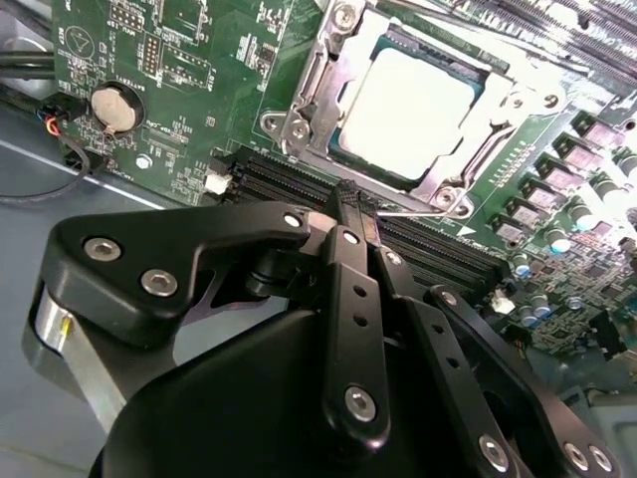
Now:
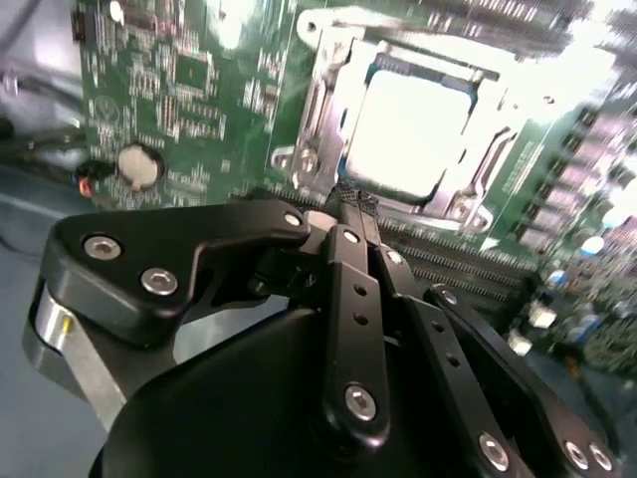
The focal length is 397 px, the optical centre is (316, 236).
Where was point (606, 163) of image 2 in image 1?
[591, 171]
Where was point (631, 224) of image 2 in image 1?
[599, 229]
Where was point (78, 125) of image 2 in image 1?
[44, 50]
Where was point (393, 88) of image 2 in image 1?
[399, 69]
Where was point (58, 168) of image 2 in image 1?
[18, 93]
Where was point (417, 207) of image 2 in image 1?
[403, 190]
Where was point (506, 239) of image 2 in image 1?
[482, 229]
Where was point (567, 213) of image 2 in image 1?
[545, 212]
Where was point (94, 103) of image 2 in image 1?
[65, 31]
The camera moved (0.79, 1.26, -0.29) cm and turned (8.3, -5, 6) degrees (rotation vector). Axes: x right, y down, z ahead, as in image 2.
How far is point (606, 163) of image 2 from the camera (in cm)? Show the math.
In image 1: (591, 171)
Lens distortion: small
Without the rotation = (591, 171) rotated by (-8.3, 5, -6) degrees = (634, 195)
Parallax in y = 195 − 163 = 32 px
Pixels from centre = 195 − 236 = -41 px
Depth = (focal length × move down − pixels from centre × move ahead) ÷ parallax = (397 × 1.26 − (-41) × (-0.29)) ÷ 32 = (500.22 − 11.89) ÷ 32 = 488.33 ÷ 32 = 15.3 cm
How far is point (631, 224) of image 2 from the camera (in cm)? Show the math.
In image 1: (599, 229)
Lens distortion: small
Without the rotation = (599, 229) rotated by (-8.3, 5, -6) degrees = (656, 254)
Parallax in y = 254 − 224 = 30 px
Pixels from centre = 254 − 236 = 18 px
Depth = (focal length × move down − pixels from centre × move ahead) ÷ parallax = (397 × 1.26 − 18 × (-0.29)) ÷ 30 = (500.22 − (-5.22)) ÷ 30 = 505.44 ÷ 30 = 16.8 cm
